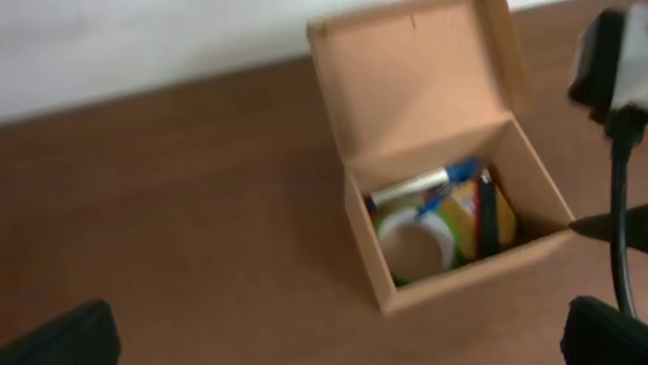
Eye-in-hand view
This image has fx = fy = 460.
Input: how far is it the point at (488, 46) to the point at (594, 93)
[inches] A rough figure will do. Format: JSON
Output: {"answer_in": 12}
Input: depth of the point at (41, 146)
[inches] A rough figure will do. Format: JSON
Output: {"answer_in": 24}
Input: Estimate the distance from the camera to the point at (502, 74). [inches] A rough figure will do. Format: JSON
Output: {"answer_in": 19}
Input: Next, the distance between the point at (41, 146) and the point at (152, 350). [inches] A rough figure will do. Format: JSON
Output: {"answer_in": 12}
